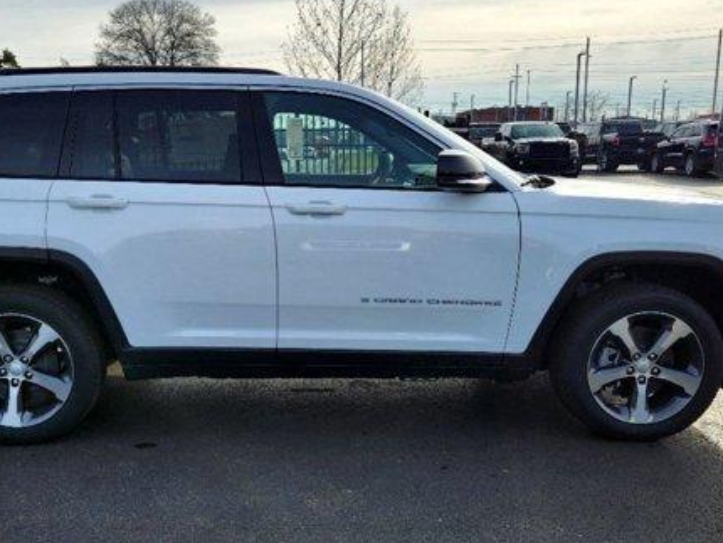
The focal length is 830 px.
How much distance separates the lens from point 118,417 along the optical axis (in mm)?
4734

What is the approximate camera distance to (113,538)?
10.8 ft

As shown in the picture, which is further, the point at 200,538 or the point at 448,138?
the point at 448,138

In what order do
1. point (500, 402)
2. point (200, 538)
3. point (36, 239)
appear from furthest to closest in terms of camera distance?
point (500, 402)
point (36, 239)
point (200, 538)

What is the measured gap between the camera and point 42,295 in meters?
4.19

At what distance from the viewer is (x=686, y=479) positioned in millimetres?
4030

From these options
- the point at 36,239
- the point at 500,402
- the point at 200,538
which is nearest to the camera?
the point at 200,538

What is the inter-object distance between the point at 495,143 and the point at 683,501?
2132 cm

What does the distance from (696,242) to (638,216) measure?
325mm

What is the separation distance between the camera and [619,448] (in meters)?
4.41

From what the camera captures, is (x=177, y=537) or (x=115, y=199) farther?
(x=115, y=199)

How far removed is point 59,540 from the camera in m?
3.26

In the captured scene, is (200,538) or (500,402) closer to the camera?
(200,538)

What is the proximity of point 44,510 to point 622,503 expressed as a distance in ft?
8.44

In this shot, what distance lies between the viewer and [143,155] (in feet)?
13.7

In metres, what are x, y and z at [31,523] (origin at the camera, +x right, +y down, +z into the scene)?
(-1.40, 1.07, 3.39)

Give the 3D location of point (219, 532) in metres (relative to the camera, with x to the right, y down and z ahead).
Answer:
(-0.59, 1.08, 3.37)

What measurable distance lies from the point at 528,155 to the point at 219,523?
2080cm

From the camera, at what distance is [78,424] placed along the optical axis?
4.33 meters

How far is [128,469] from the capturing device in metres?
3.99

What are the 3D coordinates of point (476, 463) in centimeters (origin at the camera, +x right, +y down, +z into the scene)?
(58, 96, 417)

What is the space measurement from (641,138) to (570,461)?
27148 mm

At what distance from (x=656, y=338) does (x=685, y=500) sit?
0.95 metres
